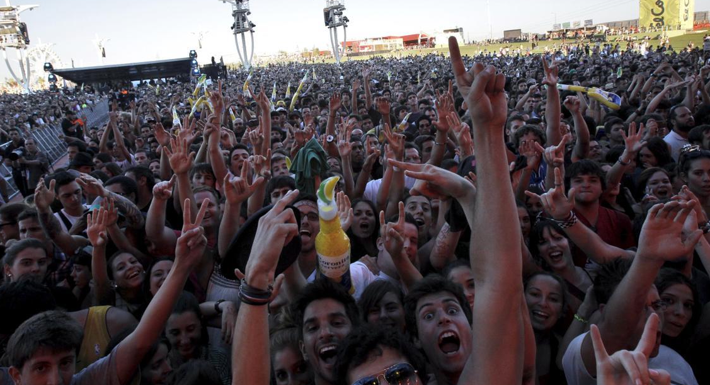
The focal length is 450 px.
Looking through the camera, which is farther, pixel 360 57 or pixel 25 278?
pixel 360 57

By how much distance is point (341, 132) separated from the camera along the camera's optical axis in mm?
4841

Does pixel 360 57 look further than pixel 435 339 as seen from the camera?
Yes

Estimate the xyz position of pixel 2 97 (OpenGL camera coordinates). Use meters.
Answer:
(-25.50, 6.83, -32.46)

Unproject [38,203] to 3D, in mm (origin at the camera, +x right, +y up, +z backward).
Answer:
(-2403, -82, -3407)

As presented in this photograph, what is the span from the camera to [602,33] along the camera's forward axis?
48797 millimetres

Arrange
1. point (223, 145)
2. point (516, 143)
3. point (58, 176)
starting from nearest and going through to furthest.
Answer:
point (58, 176) < point (516, 143) < point (223, 145)

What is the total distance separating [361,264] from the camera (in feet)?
10.0

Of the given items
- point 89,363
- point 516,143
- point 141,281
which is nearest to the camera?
point 89,363

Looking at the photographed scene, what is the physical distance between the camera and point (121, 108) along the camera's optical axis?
22.2 meters

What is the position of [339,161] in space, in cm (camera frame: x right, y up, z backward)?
(-20, 39, -574)

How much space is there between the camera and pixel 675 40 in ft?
114

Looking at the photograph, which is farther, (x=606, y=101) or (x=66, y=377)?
(x=606, y=101)

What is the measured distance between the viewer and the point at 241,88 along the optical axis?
25.3 meters

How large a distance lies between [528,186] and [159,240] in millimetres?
3235

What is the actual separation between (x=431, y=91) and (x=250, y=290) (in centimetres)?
1315

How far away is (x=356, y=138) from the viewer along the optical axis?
611 cm

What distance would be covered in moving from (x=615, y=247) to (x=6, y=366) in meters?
3.52

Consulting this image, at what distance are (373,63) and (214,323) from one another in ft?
132

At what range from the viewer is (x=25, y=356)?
186 cm

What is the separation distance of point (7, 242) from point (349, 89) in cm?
1549

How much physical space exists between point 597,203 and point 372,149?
2.22 meters

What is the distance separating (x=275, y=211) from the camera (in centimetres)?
180
